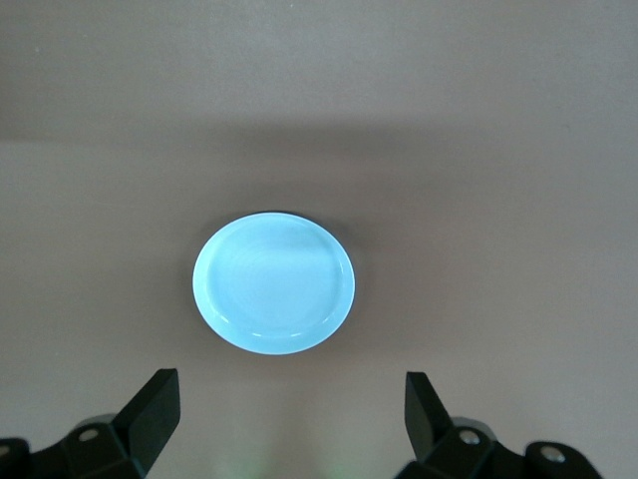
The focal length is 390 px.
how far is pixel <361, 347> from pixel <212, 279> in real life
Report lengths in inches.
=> 8.3
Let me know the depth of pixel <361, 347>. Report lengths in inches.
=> 20.1
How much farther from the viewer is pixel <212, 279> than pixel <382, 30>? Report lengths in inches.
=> 3.3
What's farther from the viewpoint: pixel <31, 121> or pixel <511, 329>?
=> pixel <511, 329>
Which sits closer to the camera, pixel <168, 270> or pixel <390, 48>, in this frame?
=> pixel <390, 48>
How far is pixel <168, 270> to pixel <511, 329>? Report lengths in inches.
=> 17.5
